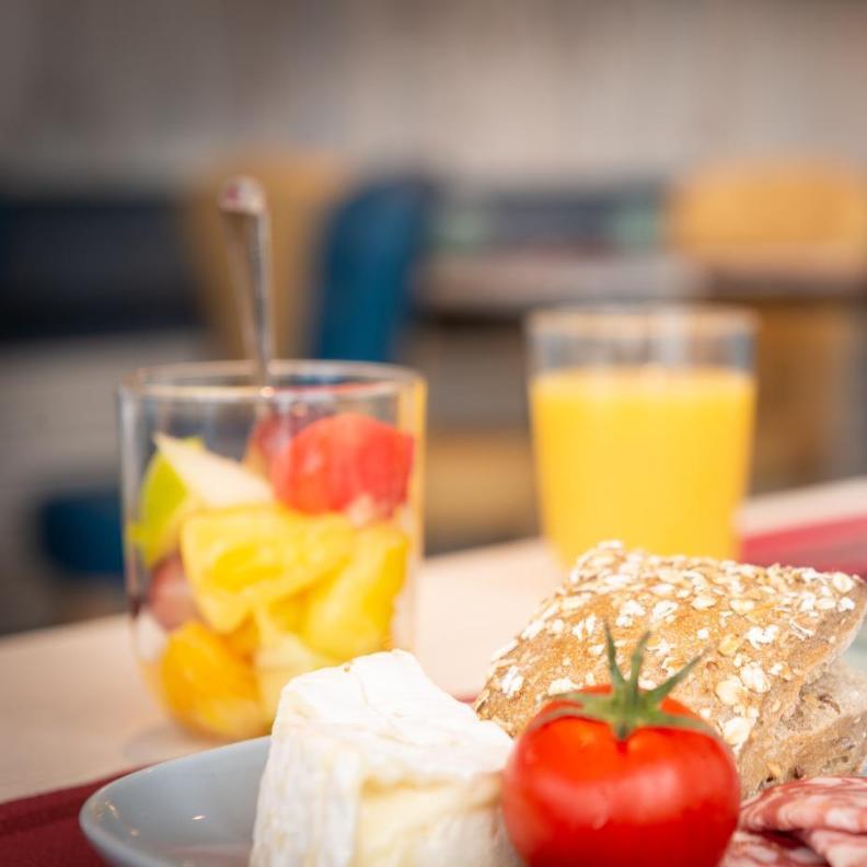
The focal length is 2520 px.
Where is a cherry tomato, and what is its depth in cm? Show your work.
Pixel: (620, 795)
Edge pixels: (508, 764), (735, 823)
Size in pixels = √((735 - 508)² + (823 - 764)²) = 235 px
True size ≈ 4.6 cm
Depth = focal length · true size / size in pixels = 2520 · 4.6 / 235 = 49.3 cm
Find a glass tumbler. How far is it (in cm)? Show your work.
Pixel: (266, 526)
Edge pixels: (201, 730), (320, 363)
Size in pixels = √((320 - 201)² + (730 - 363)²) = 386 px
True size ≈ 10.3 cm
Depth = focal length · true size / size in pixels = 2520 · 10.3 / 386 = 67.2 cm
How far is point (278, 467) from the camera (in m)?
0.670
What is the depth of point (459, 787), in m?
0.501
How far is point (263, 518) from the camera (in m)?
0.663
